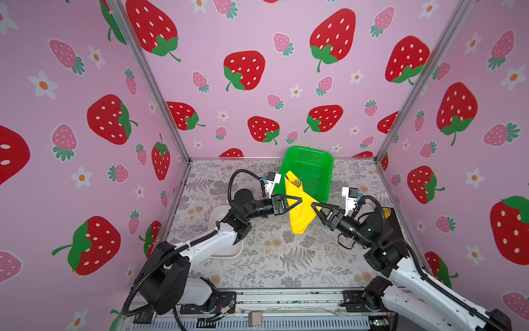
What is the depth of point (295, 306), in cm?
75.0
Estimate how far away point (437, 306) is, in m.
0.467
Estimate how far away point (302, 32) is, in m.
0.786
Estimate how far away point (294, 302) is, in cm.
76.4
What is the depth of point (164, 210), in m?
1.034
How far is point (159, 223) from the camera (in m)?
0.995
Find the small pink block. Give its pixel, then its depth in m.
(254, 318), 0.701 m
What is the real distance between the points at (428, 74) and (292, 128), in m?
0.642
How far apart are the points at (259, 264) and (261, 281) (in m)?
0.063
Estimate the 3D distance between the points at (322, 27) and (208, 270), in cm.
106.3
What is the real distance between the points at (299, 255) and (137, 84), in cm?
98.4
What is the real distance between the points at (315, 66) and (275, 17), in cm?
24.4
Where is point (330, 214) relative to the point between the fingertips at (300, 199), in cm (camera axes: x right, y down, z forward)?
8.5, 4.0, -6.2
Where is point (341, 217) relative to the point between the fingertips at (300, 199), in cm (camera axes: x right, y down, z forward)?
11.0, 4.2, -8.9
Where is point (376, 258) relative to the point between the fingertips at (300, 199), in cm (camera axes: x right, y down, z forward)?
19.2, 14.6, -13.2
